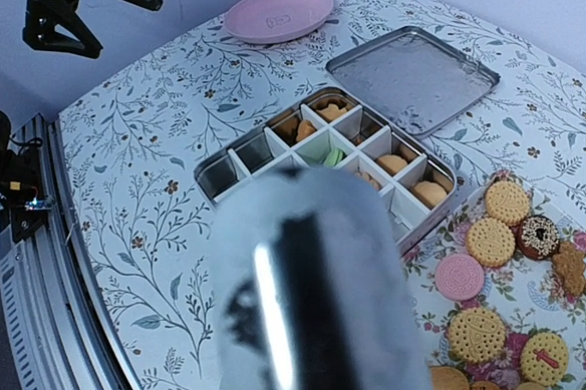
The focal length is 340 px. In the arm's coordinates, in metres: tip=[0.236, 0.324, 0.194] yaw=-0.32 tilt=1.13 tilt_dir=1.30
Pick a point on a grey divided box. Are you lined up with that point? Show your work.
Grey divided box: at (357, 126)
Where the gripper would land if it went straight down: (350, 376)
Gap right in the picture ~ 0.023 m
Gap up in the picture ~ 0.237 m
Picture right, in the arm's axes = (cos(yaw), sin(yaw)) = (cos(-0.32), sin(-0.32)) = (0.949, -0.315)
Picture up, in the arm's axes = (-sin(yaw), cos(yaw)) = (0.315, 0.949)
Move = gap right * picture right + gap up * picture up = 0.023 * (0.949, -0.315) + 0.237 * (0.315, 0.949) = (0.096, 0.218) m
Goal = tip + move = (0.236, 0.324) + (0.096, 0.218) = (0.332, 0.542) m
Length of the move = sqrt(0.096**2 + 0.218**2) = 0.238 m
Lined up (within 0.02 m)? 0.238 >= 0.02, so no
